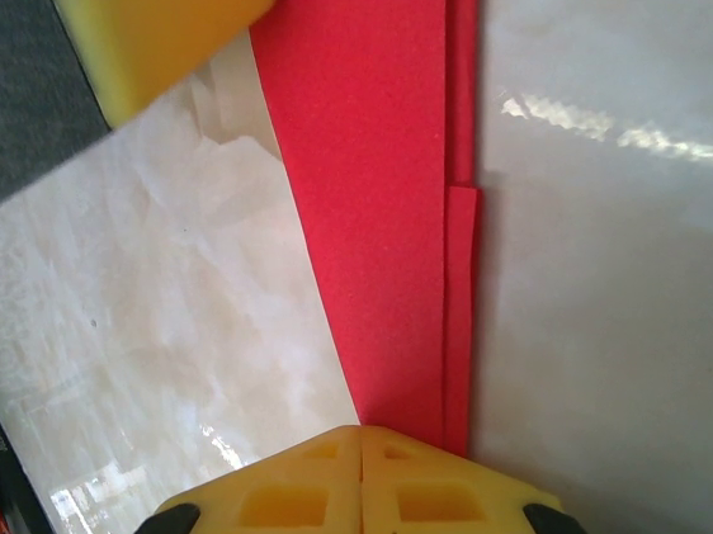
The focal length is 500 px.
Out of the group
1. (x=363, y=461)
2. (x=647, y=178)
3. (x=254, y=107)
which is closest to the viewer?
(x=647, y=178)

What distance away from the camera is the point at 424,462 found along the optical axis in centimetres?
7.5

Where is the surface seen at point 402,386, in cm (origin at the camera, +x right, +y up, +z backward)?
(0.8, -2.0, -8.4)

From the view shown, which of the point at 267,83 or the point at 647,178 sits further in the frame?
the point at 267,83

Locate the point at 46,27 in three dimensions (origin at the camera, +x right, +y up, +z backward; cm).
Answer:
(-3.6, 2.8, -5.7)

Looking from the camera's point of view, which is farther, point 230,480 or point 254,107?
point 254,107

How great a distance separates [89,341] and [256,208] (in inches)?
4.93

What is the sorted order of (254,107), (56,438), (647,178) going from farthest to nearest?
(56,438) > (254,107) > (647,178)

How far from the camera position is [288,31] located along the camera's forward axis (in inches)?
3.29

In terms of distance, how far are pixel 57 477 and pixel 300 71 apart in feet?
0.902

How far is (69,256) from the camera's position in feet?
0.629

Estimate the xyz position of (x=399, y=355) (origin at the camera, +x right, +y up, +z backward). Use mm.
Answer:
(7, -15, -83)

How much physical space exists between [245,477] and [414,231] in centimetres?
4.4

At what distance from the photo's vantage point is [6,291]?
0.891 ft

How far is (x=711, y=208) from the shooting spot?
0.052m

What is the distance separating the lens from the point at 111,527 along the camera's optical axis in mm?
214

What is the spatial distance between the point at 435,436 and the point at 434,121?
50 mm

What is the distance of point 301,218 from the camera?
0.093 meters

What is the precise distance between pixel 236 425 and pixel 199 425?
0.020 m

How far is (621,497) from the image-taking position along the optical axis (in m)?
0.064

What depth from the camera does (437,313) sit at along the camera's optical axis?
3.01 inches

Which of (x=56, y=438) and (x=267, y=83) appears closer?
(x=267, y=83)

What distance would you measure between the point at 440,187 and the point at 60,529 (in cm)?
31.9
